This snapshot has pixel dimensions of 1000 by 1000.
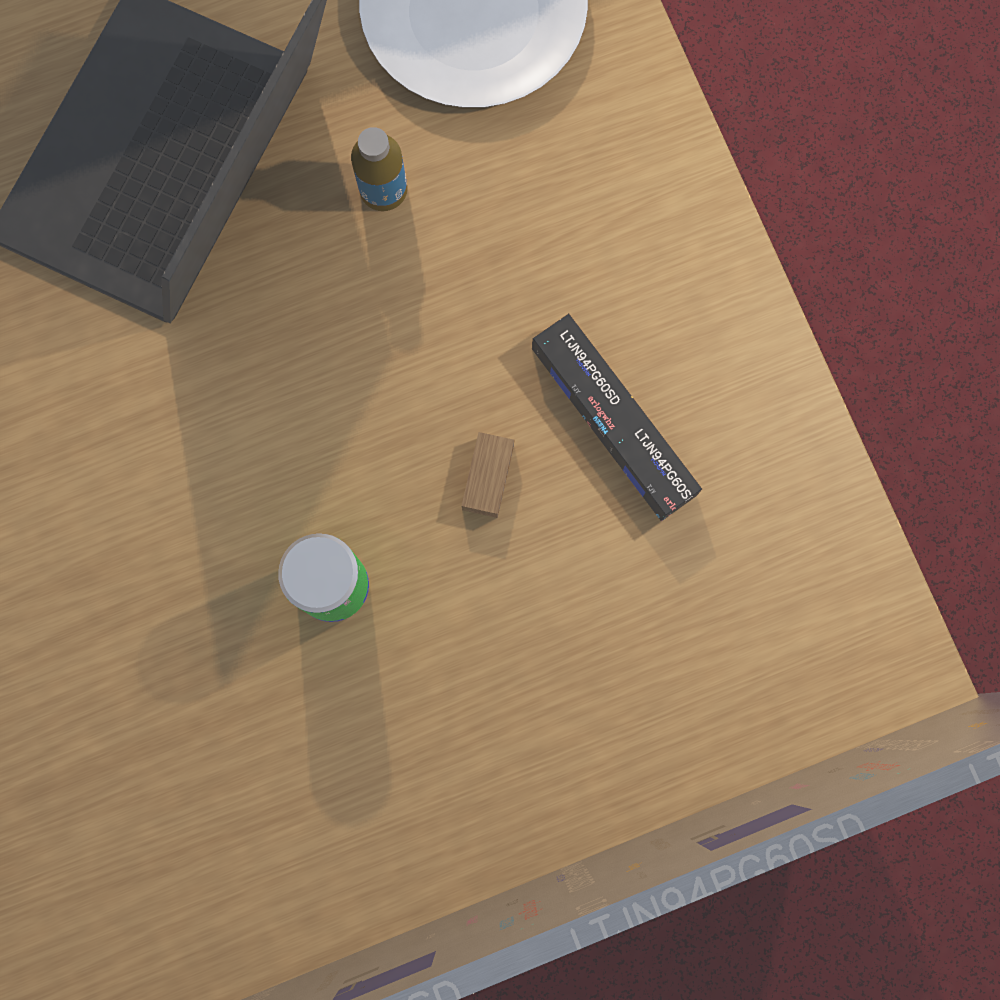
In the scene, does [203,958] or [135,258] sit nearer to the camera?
[203,958]

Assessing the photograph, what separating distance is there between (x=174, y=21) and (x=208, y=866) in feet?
2.92

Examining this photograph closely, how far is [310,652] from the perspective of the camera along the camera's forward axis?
4.266 feet

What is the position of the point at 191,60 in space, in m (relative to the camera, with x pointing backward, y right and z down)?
(-1.400, -0.333, -0.474)

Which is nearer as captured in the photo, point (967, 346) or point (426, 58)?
point (426, 58)

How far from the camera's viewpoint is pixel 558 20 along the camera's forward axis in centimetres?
140.9

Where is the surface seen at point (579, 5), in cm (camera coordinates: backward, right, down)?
(-140.3, 8.6, -53.4)

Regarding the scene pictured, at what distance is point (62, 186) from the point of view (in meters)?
1.38

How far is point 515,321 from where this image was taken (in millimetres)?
1361

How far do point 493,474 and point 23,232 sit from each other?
56.1cm

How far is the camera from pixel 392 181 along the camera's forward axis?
1320 millimetres

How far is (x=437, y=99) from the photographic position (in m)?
1.38

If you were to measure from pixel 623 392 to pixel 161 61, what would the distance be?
61.8cm

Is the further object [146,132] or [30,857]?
[146,132]

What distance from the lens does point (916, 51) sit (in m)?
2.19

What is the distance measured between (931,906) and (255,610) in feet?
3.94

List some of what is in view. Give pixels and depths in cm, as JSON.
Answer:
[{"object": "box", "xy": [615, 417], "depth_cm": 130.2}, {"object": "block", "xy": [488, 475], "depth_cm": 130.5}]

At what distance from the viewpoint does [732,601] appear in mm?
1308
